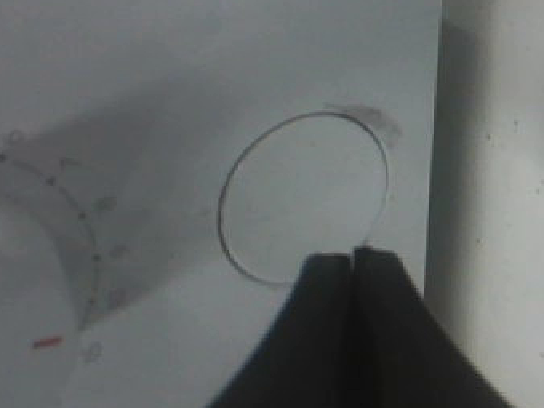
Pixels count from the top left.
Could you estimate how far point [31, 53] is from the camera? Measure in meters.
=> 0.12
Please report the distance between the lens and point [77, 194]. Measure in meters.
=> 0.14
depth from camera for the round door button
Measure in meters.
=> 0.15
